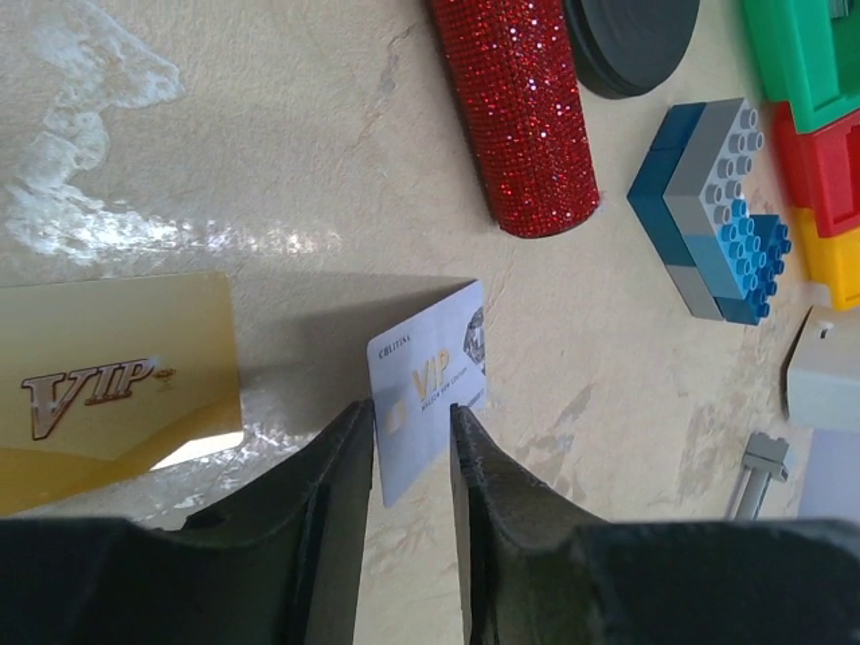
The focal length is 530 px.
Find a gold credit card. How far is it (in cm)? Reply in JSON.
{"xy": [117, 368], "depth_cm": 13.3}
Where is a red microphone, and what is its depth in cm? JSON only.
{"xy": [508, 53], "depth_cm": 16.0}
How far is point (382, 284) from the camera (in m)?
0.183
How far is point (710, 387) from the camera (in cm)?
39.8
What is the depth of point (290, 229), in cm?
15.7
